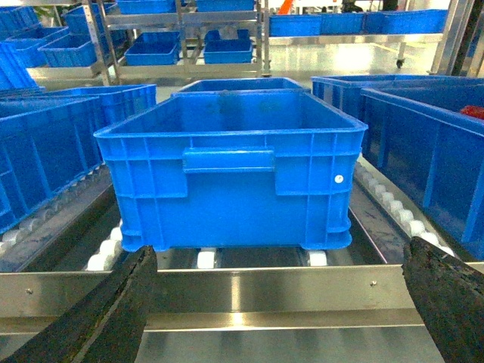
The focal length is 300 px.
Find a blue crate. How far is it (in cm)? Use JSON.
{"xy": [239, 169], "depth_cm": 33.7}
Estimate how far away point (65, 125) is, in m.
0.623
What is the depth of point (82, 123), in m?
0.686
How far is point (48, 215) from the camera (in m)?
0.527
